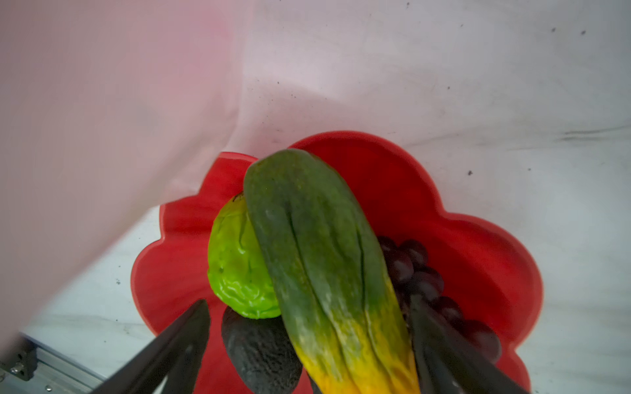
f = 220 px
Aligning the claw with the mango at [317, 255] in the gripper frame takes 0.1 inches right and 1.3 inches up.
